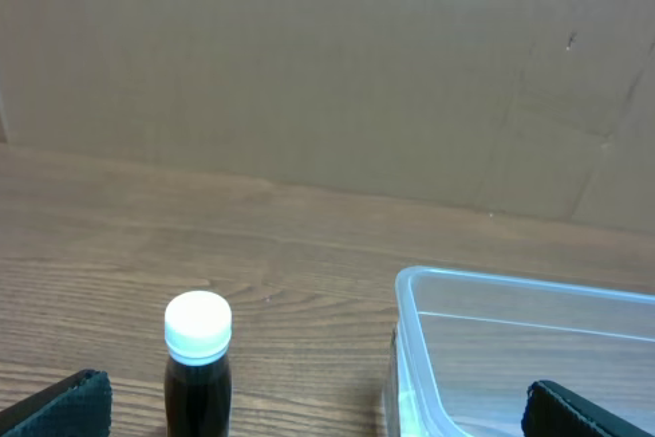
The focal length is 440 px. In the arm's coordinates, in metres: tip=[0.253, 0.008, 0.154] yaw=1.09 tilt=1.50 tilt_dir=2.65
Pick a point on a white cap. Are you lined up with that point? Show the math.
White cap: at (197, 308)
Where the gripper would land if it went straight down: below the image
Offset right in the image ≈ -0.045 m
Offset up in the image ≈ 0.089 m
Image right, in the arm's axes = (cos(yaw), sin(yaw)) = (cos(1.09), sin(1.09)) = (0.462, 0.887)
Image up, in the arm's axes = (-sin(yaw), cos(yaw)) = (-0.887, 0.462)
Move = offset right · image right + offset up · image up = -0.045 · (0.462, 0.887) + 0.089 · (-0.887, 0.462) = (-0.100, 0.001) m
Target = tip + move = (0.253, 0.008) + (-0.100, 0.001) = (0.153, 0.009) m
Length of the move = √((-0.100)² + 0.001²) = 0.100 m
Lined up (within 0.02 m)? 0.100 ≥ 0.02, so no
